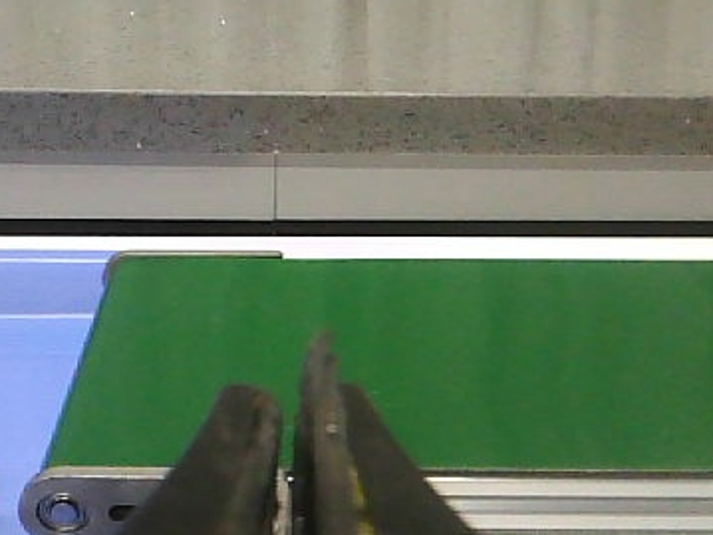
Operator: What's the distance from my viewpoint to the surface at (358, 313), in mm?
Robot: 398mm
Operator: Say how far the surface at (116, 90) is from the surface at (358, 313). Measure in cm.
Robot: 26cm
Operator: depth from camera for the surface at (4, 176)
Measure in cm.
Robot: 59cm
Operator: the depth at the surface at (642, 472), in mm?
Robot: 313mm
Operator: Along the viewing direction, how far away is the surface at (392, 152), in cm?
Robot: 60cm
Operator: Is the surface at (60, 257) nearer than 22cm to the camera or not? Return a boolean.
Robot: False
